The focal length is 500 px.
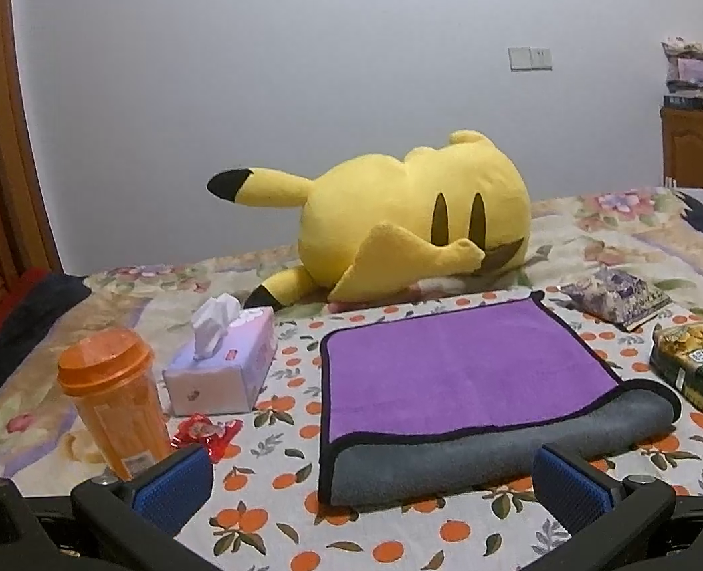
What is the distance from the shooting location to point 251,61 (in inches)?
64.86

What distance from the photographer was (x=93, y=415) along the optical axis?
1.095ft

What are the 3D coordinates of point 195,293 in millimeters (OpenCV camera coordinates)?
(-303, 11, 938)

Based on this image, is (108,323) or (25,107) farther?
(25,107)

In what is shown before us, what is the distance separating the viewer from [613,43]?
1626 millimetres

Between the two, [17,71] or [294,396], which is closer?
[294,396]

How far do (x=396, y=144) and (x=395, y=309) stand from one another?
1.213 meters

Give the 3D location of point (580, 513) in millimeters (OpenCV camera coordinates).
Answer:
(56, 55, 102)

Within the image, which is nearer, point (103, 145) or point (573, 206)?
point (573, 206)

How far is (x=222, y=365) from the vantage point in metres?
0.478

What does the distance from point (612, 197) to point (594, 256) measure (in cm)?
36.8

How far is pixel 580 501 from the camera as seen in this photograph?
4.06 inches

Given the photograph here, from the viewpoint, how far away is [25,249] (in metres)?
0.869

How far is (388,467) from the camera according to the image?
1.134 feet

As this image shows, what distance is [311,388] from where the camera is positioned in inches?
20.30

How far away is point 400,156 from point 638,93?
1.041 meters

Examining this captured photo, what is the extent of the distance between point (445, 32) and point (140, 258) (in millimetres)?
1446

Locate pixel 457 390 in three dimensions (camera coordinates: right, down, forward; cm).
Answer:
(10.3, 10.2, 46.9)

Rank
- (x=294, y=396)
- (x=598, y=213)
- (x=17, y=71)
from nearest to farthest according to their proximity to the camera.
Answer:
1. (x=294, y=396)
2. (x=598, y=213)
3. (x=17, y=71)

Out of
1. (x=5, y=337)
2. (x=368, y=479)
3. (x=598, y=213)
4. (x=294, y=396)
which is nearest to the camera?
(x=368, y=479)

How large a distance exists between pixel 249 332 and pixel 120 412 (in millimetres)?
214

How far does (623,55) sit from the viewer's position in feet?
5.389

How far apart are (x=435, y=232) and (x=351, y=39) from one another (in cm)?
119.5
